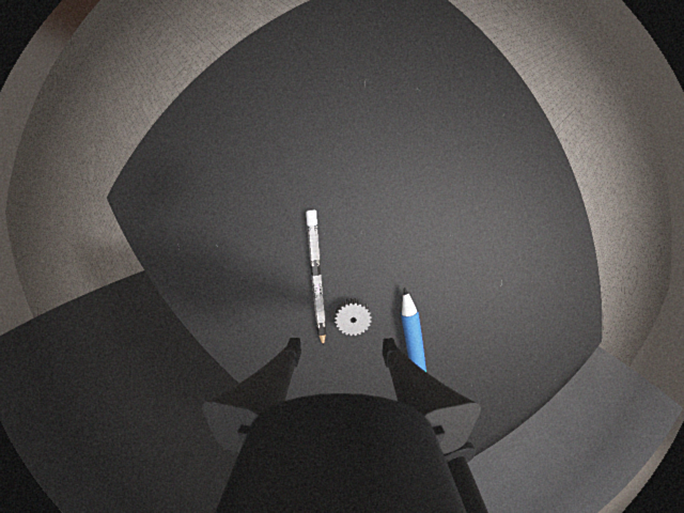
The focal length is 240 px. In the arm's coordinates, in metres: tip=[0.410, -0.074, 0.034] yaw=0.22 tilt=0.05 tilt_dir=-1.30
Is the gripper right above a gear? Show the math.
Gear: at (353, 311)
Spot straight below the gripper: (341, 313)
Error right in the image ≈ 0.012 m
Error up in the image ≈ 0.002 m
Image right, in the arm's axes = (cos(yaw), sin(yaw)) = (cos(0.22), sin(0.22)) = (0.976, 0.218)
Image up, in the arm's axes = (-sin(yaw), cos(yaw)) = (-0.218, 0.976)
Move = error right · image right + error up · image up = 0.012 · (0.976, 0.218) + 0.002 · (-0.218, 0.976) = (0.011, 0.005) m
Target = tip + move = (0.410, -0.074) + (0.011, 0.005) = (0.421, -0.069) m
Length of the move = √(0.011² + 0.005²) = 0.012 m
Lined up (within 0.02 m)? 0.012 < 0.02, so yes
